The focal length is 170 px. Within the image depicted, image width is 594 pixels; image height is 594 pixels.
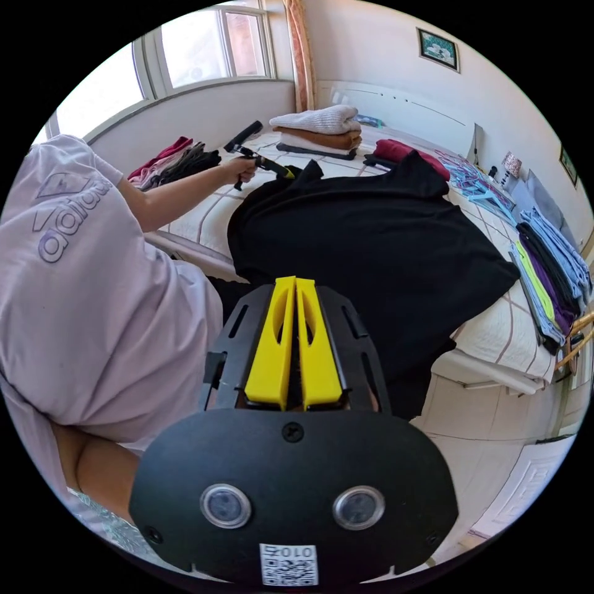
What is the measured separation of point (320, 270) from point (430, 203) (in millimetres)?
484

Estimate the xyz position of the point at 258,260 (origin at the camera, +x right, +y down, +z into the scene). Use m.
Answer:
(-0.087, -0.095, 0.383)

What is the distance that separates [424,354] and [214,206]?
681 millimetres

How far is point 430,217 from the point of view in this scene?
0.38m

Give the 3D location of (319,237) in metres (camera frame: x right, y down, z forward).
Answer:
(0.051, -0.144, 0.371)

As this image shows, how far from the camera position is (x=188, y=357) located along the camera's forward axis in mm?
208

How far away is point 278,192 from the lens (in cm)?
43.6

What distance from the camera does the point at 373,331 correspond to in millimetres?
290

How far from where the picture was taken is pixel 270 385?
61 millimetres

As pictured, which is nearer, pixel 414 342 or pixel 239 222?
pixel 414 342

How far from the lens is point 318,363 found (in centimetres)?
7.0

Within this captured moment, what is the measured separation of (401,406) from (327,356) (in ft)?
0.95

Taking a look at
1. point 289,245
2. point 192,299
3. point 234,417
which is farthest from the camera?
point 289,245

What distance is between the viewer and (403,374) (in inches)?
10.08

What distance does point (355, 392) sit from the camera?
59mm

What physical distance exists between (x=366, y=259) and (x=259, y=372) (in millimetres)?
340

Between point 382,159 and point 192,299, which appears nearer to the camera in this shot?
point 192,299

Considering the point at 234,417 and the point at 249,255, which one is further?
the point at 249,255

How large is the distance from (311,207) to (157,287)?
0.39m

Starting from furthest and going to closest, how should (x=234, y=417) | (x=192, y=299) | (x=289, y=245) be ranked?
(x=289, y=245) → (x=192, y=299) → (x=234, y=417)

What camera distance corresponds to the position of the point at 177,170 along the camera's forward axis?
0.42 meters

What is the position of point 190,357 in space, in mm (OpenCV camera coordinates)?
(-149, 77, 210)

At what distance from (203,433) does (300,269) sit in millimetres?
336
